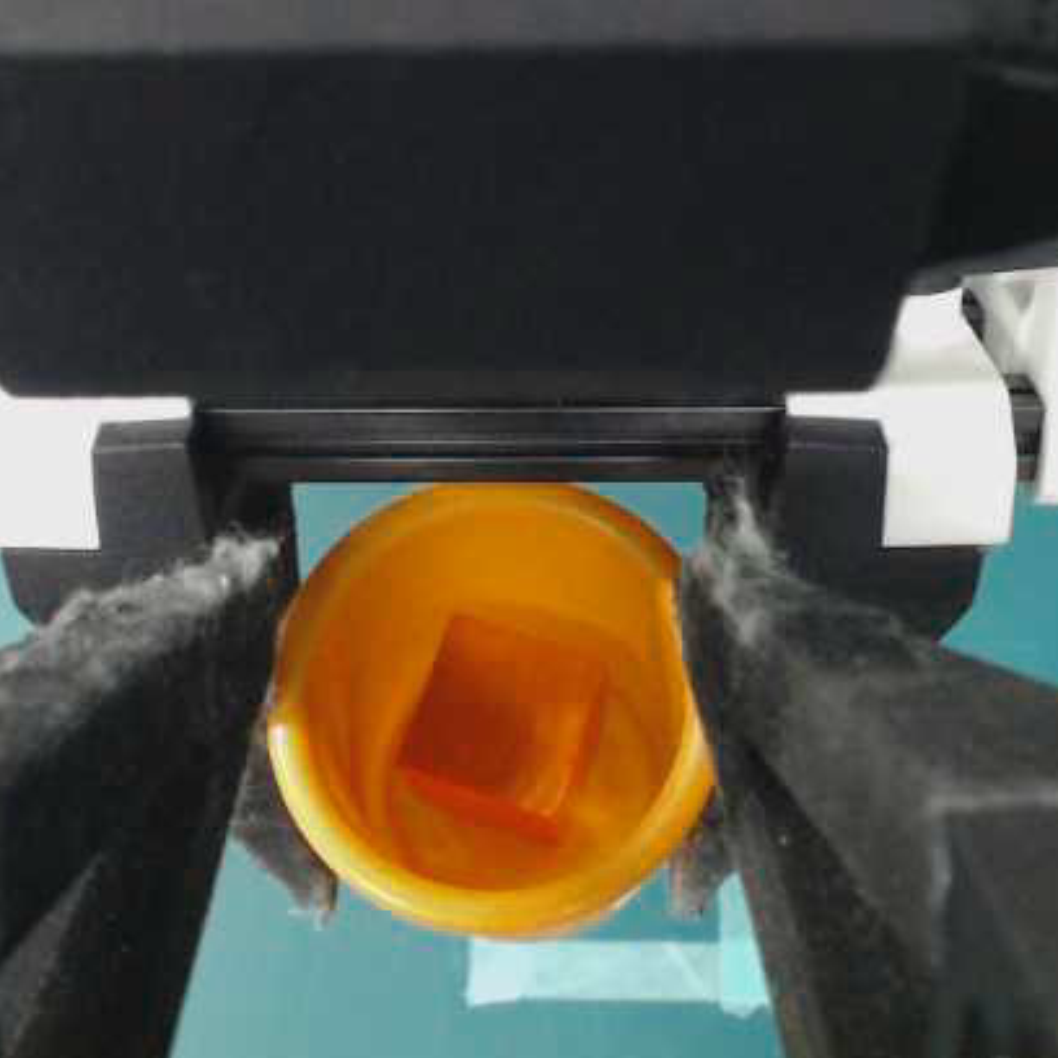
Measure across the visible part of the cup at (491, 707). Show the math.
True span ≈ 4.3 cm
Edges: (491, 486), (491, 937)
Span in the image = 937 - 486 = 451 px
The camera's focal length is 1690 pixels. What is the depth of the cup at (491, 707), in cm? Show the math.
Depth = focal length × true span / span in the image = 1690 × 4.3 / 451 = 16.1 cm
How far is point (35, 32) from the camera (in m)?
0.08
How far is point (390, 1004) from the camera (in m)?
0.35
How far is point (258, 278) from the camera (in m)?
0.09
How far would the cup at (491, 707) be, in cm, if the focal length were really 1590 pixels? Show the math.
Depth = focal length × true span / span in the image = 1590 × 4.3 / 451 = 15.2 cm
